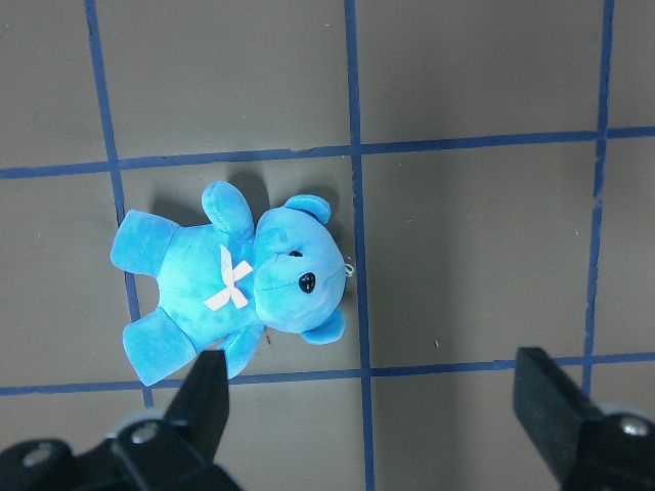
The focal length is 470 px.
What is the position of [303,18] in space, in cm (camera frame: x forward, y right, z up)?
(44.8, -2.7, 21.4)

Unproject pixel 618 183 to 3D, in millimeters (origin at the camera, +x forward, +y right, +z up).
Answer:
(472, 286, 61)

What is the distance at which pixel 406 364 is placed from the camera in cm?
49.7

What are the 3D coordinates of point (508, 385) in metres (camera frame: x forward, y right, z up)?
(0.499, 0.186, -0.148)

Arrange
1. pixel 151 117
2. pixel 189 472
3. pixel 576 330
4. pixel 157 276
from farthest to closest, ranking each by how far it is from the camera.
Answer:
pixel 576 330
pixel 151 117
pixel 157 276
pixel 189 472

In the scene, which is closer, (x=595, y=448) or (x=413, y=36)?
(x=595, y=448)

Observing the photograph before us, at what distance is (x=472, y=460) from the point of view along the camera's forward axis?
0.511 meters

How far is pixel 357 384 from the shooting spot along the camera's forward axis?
499 mm

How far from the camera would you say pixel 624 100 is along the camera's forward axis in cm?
46.1

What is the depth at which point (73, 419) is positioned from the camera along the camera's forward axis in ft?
1.659

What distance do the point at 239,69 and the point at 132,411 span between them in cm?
37.3

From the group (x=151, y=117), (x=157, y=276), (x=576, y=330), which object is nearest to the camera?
(x=157, y=276)

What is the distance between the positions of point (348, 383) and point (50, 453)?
42.4cm

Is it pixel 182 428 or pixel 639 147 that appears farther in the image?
pixel 639 147

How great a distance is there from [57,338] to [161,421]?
1.528 feet

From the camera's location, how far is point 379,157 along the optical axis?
466 mm

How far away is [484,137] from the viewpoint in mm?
464

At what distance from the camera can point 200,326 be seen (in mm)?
427

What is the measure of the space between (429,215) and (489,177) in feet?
0.229

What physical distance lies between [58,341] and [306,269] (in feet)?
0.943

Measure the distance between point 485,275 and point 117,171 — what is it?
38.4 cm

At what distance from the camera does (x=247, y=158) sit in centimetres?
46.5
